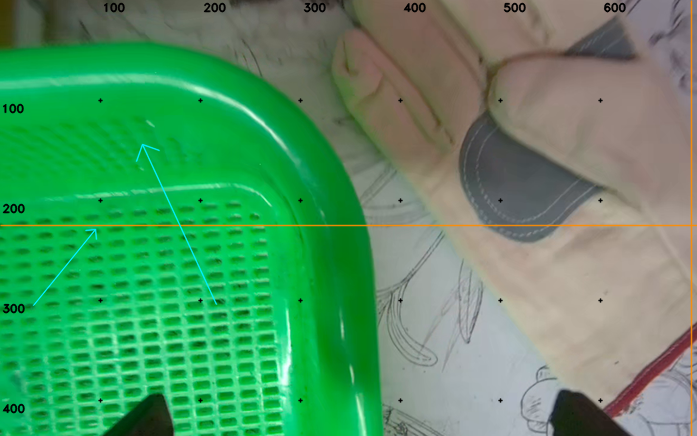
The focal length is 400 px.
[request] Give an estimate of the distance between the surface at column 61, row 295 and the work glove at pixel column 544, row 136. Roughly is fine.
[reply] Looks like 0.25 meters.
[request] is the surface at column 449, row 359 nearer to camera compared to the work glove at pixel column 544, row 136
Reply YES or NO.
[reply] NO
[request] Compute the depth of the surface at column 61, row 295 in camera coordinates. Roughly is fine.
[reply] I'd estimate 0.21 meters.
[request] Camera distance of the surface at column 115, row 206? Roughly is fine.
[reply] About 0.21 meters.
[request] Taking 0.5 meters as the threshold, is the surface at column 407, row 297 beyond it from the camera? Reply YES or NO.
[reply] NO
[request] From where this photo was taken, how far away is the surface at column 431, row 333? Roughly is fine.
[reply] 0.22 meters, roughly.
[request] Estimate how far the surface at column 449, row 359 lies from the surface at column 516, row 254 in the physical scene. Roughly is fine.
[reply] 0.07 meters or so.
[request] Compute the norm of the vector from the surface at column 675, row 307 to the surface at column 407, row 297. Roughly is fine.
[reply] Approximately 0.14 meters.
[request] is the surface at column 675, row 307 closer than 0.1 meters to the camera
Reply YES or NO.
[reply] NO
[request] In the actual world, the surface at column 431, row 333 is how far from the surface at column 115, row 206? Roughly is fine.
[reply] Best guess: 0.18 meters.
